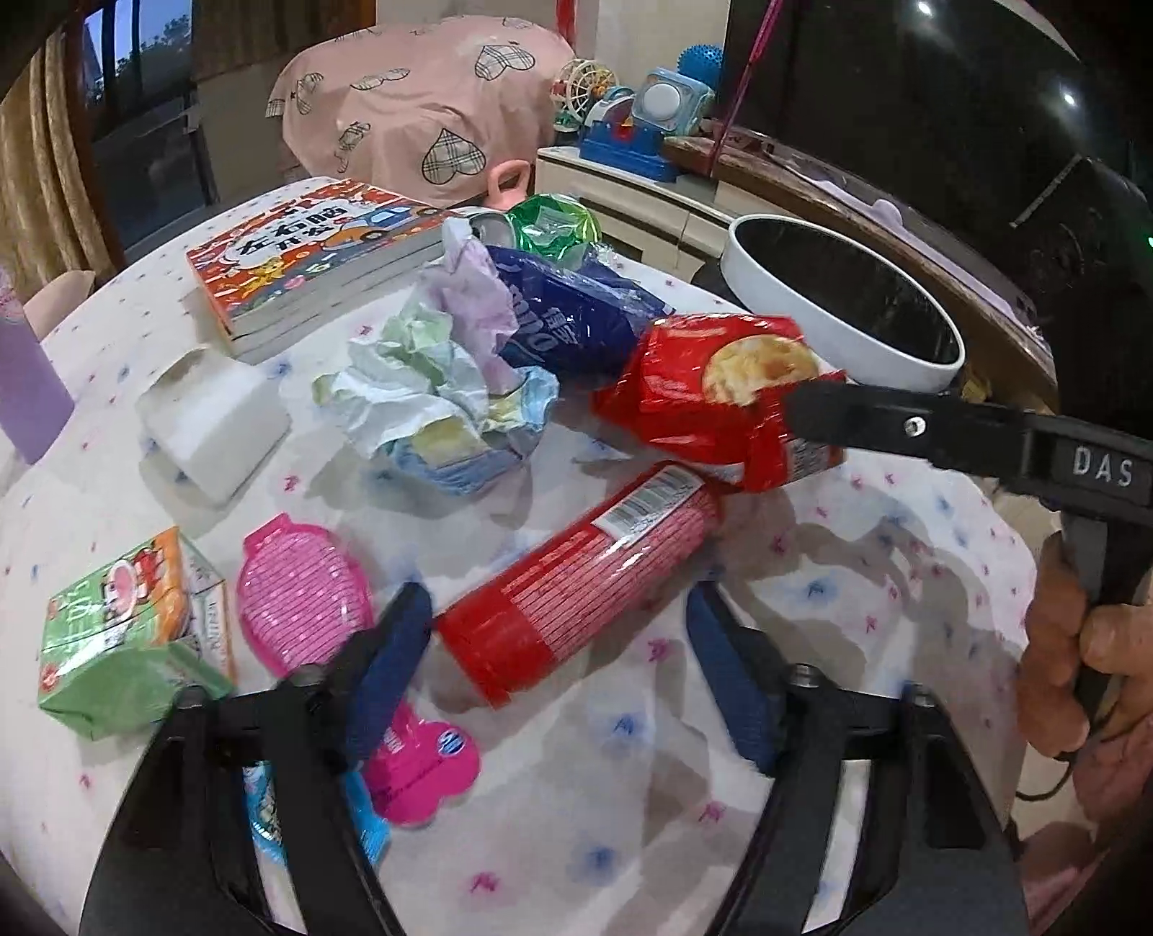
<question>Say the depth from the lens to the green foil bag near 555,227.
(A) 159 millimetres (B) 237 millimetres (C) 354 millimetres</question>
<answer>B</answer>
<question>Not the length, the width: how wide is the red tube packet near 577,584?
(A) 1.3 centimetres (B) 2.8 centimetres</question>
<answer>B</answer>
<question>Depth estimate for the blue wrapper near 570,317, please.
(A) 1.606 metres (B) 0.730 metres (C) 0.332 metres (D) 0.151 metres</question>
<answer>D</answer>
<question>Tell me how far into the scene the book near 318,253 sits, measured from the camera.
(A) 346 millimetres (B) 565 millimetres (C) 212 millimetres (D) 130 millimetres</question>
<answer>C</answer>
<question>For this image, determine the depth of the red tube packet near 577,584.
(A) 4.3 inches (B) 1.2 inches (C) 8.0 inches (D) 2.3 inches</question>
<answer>A</answer>
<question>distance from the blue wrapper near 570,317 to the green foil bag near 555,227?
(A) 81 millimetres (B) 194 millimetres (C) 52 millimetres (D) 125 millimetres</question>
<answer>D</answer>
